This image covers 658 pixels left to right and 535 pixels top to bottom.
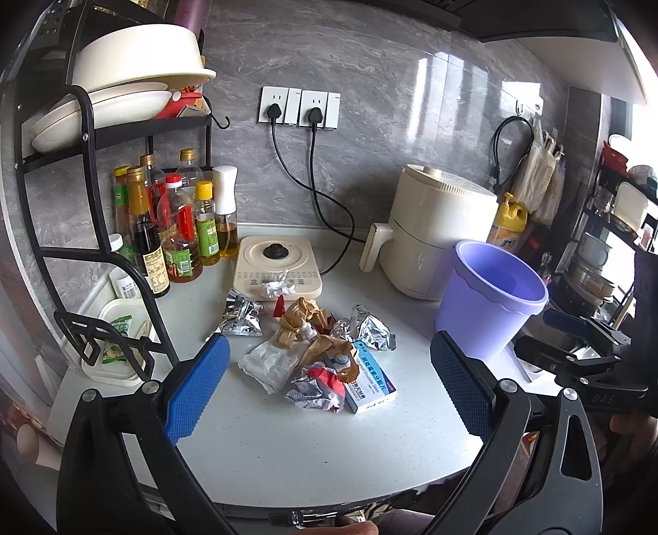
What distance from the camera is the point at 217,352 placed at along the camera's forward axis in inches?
3.86

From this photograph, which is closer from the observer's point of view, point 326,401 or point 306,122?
point 326,401

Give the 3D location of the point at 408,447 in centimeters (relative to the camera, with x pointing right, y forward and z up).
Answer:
(10.3, 25.0, -23.4)

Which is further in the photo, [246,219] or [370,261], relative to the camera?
[246,219]

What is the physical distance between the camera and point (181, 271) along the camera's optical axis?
439mm

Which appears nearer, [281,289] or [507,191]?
[281,289]

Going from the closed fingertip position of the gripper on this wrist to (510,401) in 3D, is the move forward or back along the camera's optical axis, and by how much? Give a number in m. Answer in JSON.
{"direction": "back", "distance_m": 0.074}

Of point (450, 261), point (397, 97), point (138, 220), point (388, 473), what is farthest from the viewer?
point (397, 97)

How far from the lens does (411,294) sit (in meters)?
0.504

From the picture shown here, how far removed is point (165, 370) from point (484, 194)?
61.9cm

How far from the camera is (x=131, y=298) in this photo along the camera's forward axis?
362 mm

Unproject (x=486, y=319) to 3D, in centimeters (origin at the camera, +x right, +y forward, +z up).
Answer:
(23.4, 31.8, -8.3)

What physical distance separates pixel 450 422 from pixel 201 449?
0.332 metres

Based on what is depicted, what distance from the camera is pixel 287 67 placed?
41.8 cm

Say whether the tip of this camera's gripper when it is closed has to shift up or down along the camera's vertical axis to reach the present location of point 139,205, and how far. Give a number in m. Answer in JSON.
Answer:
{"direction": "up", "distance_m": 0.130}

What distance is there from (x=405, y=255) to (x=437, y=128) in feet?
1.145

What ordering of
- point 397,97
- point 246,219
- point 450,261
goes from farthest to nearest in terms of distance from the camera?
point 246,219 > point 397,97 > point 450,261

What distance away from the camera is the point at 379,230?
49.1cm

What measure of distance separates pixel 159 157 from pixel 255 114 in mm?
254

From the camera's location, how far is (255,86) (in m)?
0.430

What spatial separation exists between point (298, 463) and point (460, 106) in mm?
789

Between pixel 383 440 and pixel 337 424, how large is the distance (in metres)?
0.064

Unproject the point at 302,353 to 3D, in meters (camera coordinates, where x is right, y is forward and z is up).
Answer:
(-0.038, 0.342, -0.126)

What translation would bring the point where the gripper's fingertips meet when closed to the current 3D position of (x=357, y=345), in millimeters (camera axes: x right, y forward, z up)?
(45, 237, -89)

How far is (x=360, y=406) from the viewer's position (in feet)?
0.920

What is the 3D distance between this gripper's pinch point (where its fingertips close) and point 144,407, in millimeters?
96

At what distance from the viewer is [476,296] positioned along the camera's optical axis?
0.321m
